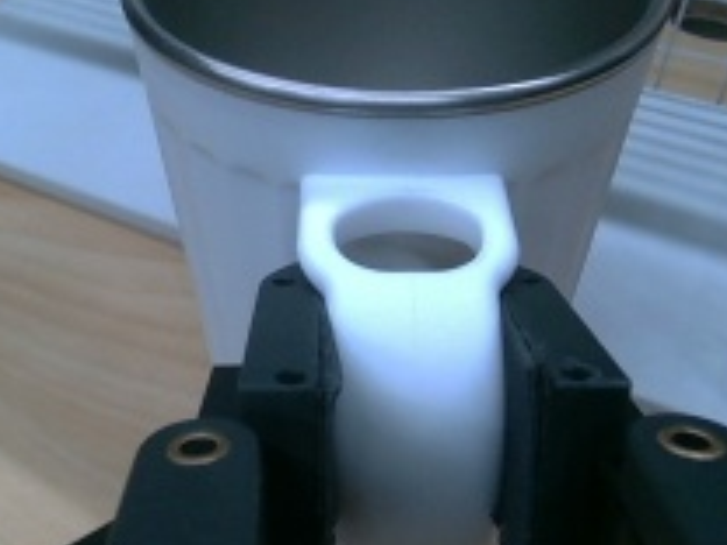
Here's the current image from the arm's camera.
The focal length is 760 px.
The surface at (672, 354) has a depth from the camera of 24 cm.
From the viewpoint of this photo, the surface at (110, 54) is 36 cm away.
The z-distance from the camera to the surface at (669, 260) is 27 cm.
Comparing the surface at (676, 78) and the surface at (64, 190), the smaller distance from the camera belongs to the surface at (64, 190).
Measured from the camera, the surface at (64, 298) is 28 cm away.
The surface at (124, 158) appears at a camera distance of 31 cm.
